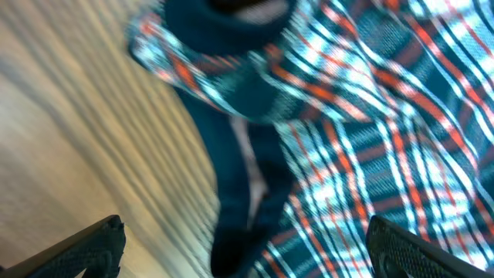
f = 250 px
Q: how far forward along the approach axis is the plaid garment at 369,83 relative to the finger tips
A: 7.5 cm
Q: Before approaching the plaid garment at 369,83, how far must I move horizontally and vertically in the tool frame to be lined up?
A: right: 7.2 cm and up: 3.8 cm
